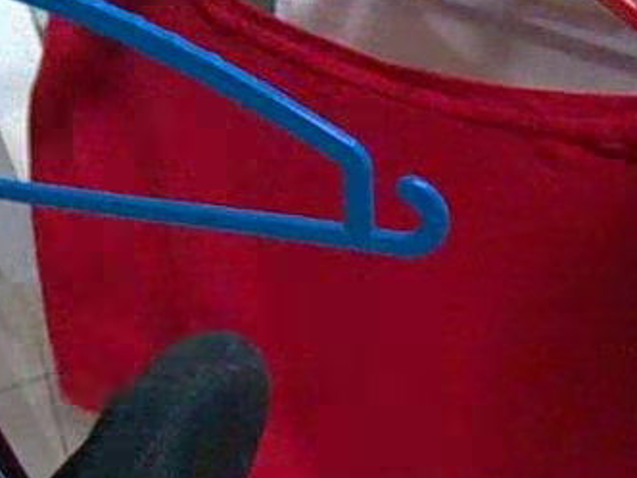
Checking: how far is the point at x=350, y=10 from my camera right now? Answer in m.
0.427 m.

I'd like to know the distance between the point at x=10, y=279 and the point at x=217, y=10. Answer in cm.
78.2 cm.

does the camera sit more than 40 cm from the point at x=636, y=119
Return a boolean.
False

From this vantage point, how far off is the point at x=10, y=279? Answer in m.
1.039 m.

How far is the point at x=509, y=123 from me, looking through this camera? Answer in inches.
12.7 in.

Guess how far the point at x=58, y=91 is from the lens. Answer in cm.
40.7 cm.

